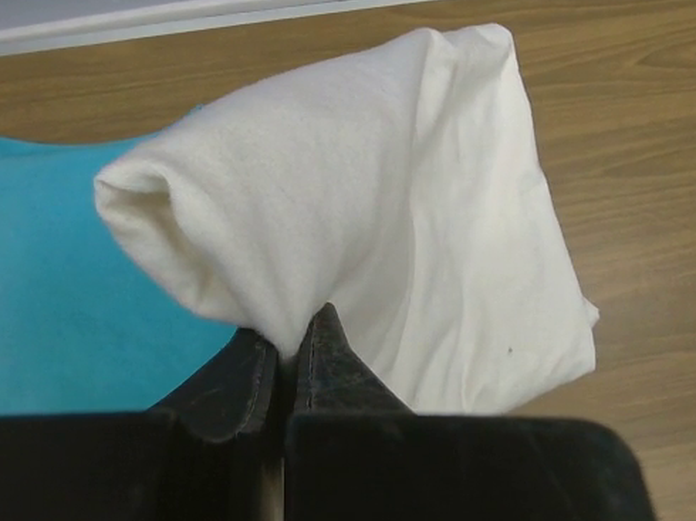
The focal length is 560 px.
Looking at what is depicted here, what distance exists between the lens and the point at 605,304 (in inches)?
14.56

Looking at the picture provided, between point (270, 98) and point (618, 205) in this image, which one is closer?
point (270, 98)

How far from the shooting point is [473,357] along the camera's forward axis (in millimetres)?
239

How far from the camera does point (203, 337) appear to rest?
1.065 feet

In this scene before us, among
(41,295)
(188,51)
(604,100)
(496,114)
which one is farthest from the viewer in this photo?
(604,100)

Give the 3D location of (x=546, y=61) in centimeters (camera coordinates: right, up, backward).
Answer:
(13.8, 13.8, -38.9)

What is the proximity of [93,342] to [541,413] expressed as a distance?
27.7 centimetres

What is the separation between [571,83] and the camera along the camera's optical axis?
15.31 inches

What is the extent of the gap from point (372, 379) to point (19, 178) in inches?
12.53

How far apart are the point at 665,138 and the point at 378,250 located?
1.066 ft

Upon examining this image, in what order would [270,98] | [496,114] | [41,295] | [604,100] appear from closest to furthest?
[270,98], [496,114], [41,295], [604,100]

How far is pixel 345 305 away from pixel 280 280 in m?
0.040

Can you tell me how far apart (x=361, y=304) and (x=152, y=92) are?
0.890 ft

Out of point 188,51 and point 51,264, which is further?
point 188,51

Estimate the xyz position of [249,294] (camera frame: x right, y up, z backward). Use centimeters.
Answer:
(-1.9, -0.7, -10.8)

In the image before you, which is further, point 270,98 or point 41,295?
point 41,295

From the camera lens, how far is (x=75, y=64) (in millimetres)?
357

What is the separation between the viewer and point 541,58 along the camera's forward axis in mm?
389

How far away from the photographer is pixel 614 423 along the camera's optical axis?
0.360 m

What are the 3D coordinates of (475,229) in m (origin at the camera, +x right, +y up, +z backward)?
(0.055, 0.014, -0.245)

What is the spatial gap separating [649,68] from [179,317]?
0.362 metres

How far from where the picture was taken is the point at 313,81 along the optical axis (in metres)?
0.149

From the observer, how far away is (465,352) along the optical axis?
23.6 cm
